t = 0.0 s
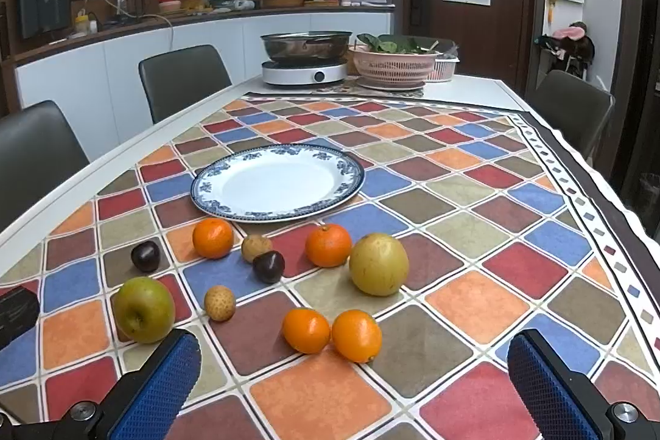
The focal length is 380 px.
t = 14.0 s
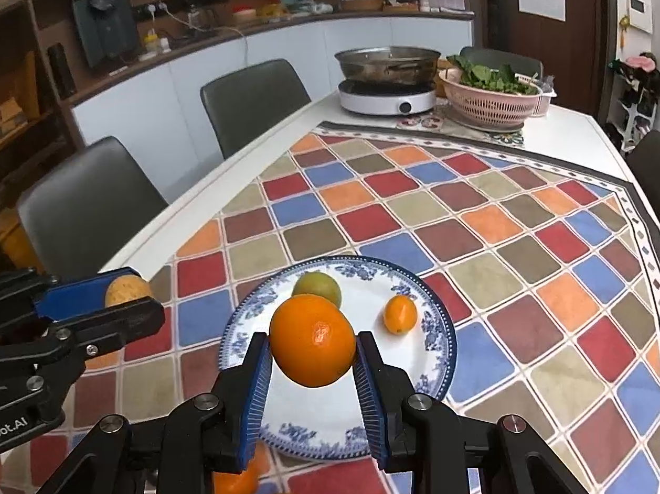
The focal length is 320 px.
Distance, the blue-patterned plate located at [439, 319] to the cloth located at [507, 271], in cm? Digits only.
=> 11.9
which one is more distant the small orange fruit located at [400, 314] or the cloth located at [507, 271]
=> cloth
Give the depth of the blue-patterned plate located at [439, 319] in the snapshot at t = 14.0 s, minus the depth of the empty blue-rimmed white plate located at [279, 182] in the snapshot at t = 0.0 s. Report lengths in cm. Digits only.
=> -18.9
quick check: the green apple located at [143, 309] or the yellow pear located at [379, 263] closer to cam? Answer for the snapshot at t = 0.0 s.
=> green apple
